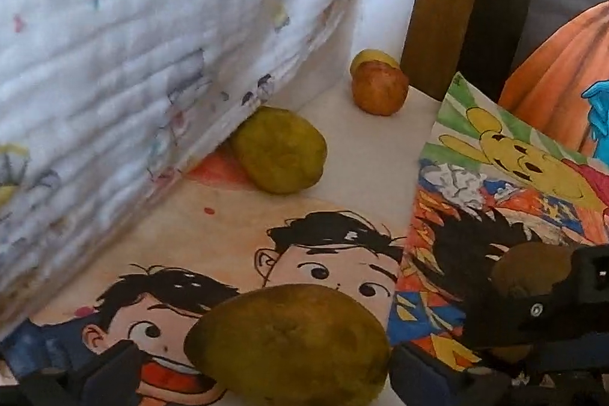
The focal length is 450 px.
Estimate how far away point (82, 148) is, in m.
0.13
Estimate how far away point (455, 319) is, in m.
0.23
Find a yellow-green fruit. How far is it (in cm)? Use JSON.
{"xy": [305, 353], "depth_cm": 14.0}
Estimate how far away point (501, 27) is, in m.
0.64
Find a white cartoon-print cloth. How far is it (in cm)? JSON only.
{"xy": [24, 20], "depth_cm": 9.1}
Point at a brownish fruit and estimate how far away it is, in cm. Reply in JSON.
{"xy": [379, 88], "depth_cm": 44.7}
